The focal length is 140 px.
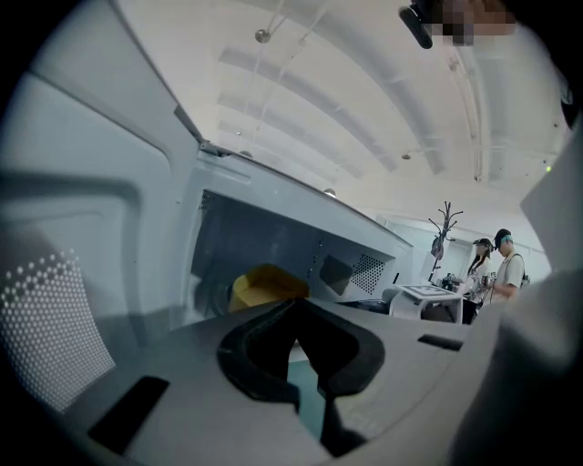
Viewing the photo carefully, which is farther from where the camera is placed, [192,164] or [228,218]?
[228,218]

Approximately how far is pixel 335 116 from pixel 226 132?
378.8 cm

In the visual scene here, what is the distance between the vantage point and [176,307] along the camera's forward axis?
0.095 meters

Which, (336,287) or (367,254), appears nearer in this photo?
(367,254)

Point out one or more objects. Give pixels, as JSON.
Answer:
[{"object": "open door", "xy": [56, 299]}]

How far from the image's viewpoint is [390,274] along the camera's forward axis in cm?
20.6

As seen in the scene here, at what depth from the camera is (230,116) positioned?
3269mm

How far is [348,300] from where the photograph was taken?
0.867 ft

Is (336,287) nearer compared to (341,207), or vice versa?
(341,207)

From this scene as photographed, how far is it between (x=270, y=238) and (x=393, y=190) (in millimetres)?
5153

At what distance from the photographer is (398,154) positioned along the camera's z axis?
3008 millimetres

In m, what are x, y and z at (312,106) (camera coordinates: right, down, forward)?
(0.470, -3.007, 2.610)

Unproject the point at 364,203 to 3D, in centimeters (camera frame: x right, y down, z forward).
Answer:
(260.7, -103.9, 463.5)

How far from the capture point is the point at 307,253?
1.412 feet

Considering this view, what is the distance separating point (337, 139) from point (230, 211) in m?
4.365

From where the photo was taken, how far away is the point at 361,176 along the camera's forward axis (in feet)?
16.027

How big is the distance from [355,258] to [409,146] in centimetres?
421.2

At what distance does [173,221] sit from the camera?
74 millimetres
